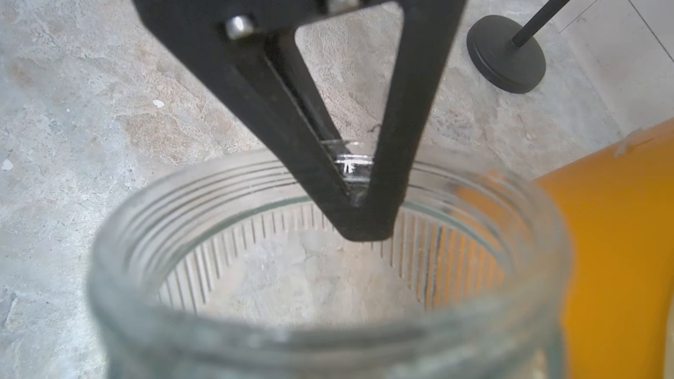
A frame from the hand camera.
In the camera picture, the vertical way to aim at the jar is up.
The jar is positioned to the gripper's left.
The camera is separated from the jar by 7 cm.
